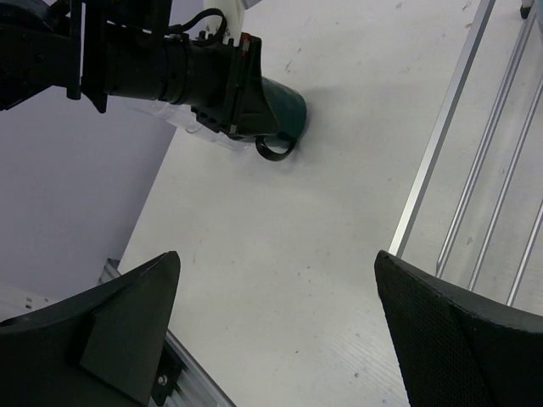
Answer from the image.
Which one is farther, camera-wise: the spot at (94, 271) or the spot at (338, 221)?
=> spot at (94, 271)
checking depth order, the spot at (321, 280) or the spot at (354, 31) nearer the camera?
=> spot at (321, 280)
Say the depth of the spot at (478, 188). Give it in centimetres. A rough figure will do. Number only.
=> 29
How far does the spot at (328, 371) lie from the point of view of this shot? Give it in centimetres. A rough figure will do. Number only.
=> 33
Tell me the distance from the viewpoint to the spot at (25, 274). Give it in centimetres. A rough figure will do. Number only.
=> 66
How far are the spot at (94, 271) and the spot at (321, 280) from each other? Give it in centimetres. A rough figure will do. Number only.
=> 60
